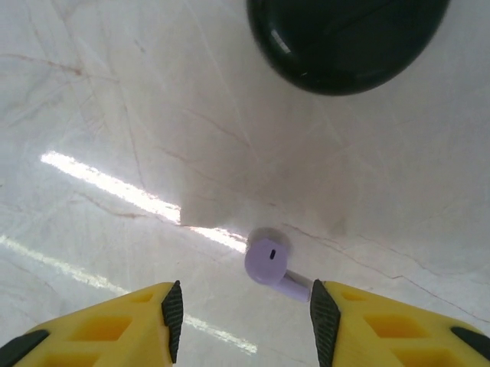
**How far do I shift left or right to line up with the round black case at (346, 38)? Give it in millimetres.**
Approximately 24 mm right.

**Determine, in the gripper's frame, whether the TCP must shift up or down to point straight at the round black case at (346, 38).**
It's up in the gripper's frame.

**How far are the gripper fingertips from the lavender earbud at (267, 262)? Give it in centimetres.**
2.1 cm away.

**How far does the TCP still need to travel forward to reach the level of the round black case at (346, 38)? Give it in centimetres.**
Roughly 1.2 cm ahead of the tips.

